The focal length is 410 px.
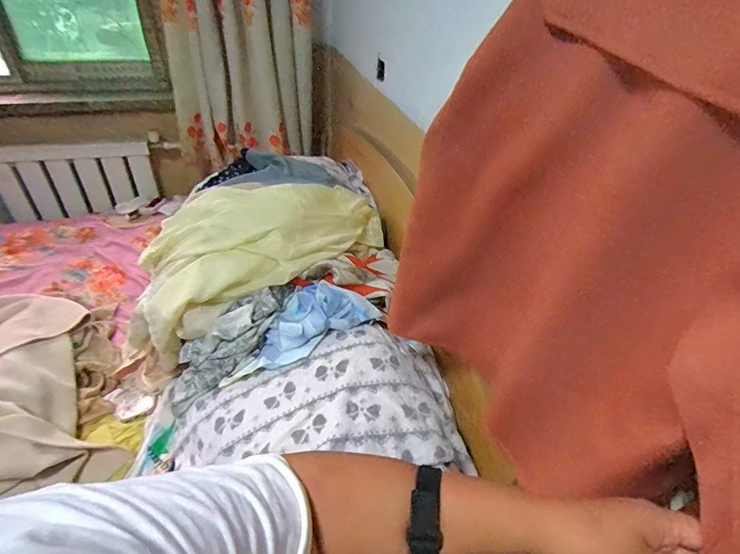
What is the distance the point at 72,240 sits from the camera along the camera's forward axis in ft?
4.877

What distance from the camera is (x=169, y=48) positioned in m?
1.405

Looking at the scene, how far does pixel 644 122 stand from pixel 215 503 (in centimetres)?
53.3

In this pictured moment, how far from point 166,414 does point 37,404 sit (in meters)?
0.271

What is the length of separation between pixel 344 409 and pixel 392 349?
0.182 meters

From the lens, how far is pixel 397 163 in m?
2.161

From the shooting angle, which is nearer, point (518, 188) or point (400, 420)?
point (518, 188)

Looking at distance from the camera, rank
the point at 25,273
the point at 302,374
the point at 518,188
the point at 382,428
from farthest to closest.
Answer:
1. the point at 25,273
2. the point at 302,374
3. the point at 382,428
4. the point at 518,188

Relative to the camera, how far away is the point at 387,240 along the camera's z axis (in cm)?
126.4

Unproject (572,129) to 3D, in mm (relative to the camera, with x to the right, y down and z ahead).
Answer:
(250, -182, 508)

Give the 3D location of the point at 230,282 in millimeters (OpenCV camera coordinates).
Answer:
(-323, 13, 954)

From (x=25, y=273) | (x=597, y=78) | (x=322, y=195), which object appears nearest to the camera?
(x=597, y=78)

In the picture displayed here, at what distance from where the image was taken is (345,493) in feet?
1.124

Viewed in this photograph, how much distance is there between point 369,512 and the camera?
13.15 inches

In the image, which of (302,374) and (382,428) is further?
(302,374)

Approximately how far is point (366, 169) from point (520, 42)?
5.429 ft

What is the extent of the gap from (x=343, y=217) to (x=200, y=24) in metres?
0.917

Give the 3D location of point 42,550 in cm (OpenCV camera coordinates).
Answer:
(-14.7, 12.3, 18.4)

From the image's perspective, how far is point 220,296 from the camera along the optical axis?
0.946 m

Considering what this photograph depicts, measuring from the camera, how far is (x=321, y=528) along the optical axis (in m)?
0.329

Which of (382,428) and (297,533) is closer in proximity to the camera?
(297,533)

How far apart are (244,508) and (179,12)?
61.48 inches

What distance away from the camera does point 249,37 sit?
1495mm
